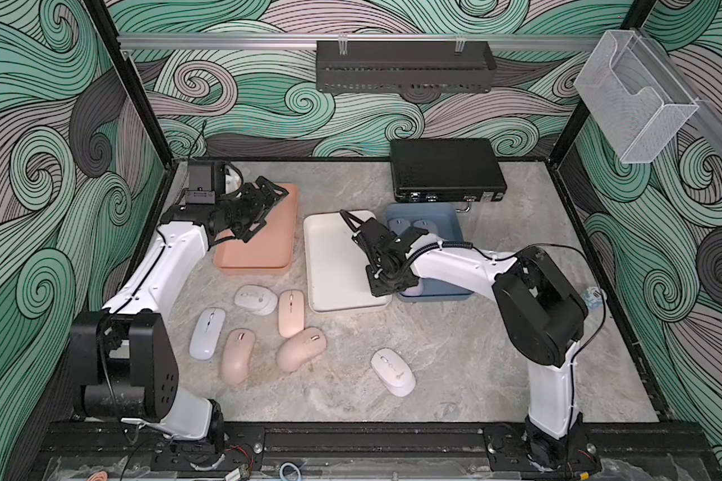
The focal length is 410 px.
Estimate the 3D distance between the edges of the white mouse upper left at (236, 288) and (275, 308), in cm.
11.0
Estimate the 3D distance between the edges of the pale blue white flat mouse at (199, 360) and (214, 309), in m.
0.11
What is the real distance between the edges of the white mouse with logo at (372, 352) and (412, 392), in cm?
10.7
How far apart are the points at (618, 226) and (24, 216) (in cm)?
127.8
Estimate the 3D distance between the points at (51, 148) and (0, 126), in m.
0.12
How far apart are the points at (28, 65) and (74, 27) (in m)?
0.18
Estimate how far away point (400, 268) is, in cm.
69.2
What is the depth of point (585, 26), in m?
0.97
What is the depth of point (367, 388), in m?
0.82
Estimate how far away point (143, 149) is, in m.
1.16
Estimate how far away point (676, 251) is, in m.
0.84
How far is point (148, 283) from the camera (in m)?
0.49
